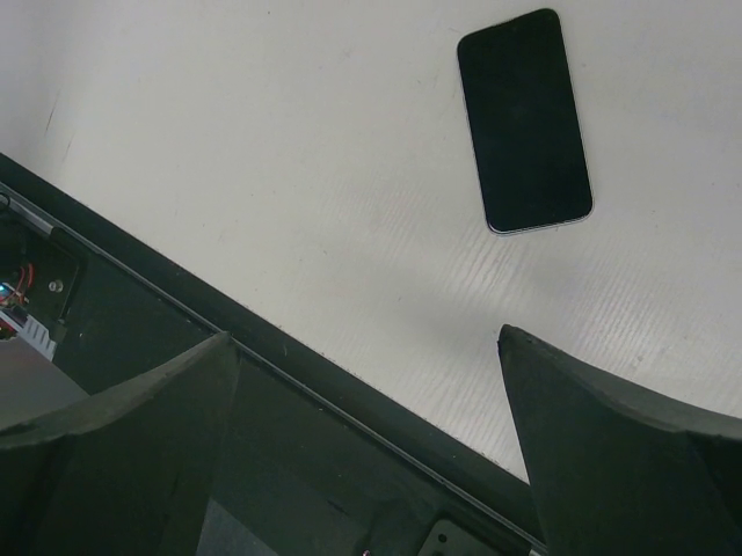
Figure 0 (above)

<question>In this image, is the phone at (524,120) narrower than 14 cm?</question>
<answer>Yep</answer>
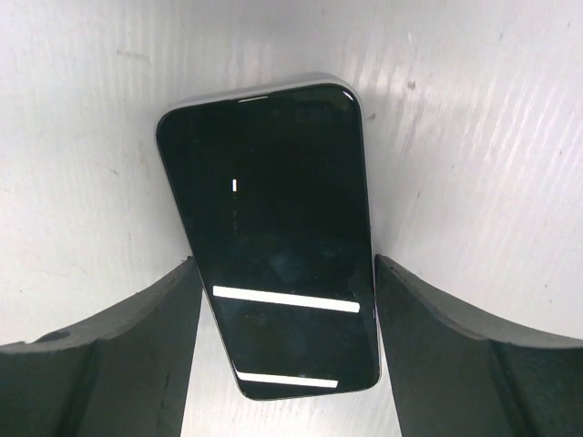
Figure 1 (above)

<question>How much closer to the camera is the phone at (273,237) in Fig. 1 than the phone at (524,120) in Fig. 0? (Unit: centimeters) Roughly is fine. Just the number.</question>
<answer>17</answer>
